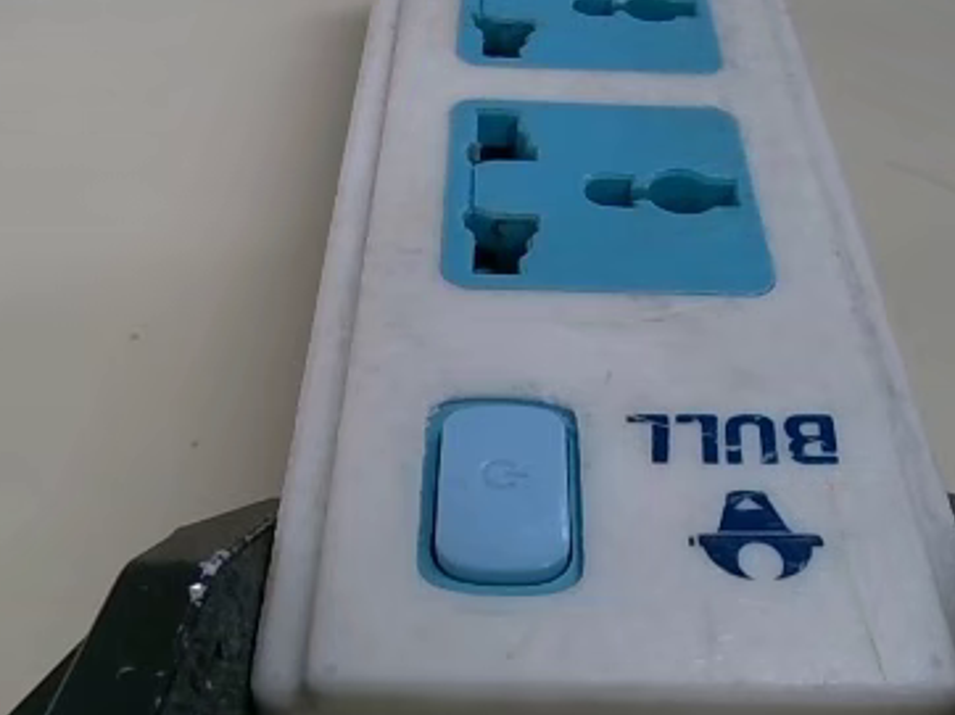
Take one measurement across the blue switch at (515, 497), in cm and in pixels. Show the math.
Actual span ≈ 1.2 cm
Endpoints: (428, 497), (573, 497)
Apparent span = 573 − 428 = 145 px
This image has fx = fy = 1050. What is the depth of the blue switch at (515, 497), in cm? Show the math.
Distance = focal length × actual span / apparent span = 1050 × 1.2 / 145 = 8.7 cm
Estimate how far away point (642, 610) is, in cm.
7.8
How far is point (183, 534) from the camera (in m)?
0.081
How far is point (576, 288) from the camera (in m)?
0.100
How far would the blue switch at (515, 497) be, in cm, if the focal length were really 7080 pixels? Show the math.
Distance = focal length × actual span / apparent span = 7080 × 1.2 / 145 = 58.6 cm
